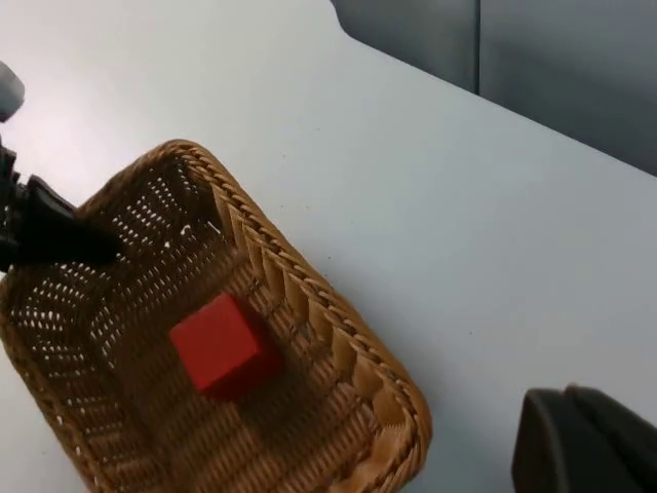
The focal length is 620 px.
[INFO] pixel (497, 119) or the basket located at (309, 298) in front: The basket located at (309, 298).
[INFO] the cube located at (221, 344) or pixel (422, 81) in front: The cube located at (221, 344).
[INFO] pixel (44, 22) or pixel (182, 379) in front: Pixel (182, 379).
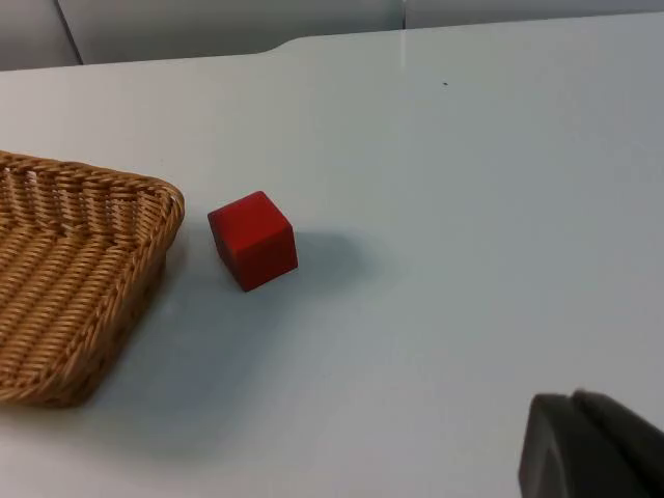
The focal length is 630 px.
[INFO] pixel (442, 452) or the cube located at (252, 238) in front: Pixel (442, 452).
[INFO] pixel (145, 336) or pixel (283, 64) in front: Pixel (145, 336).
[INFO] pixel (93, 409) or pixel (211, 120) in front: Pixel (93, 409).
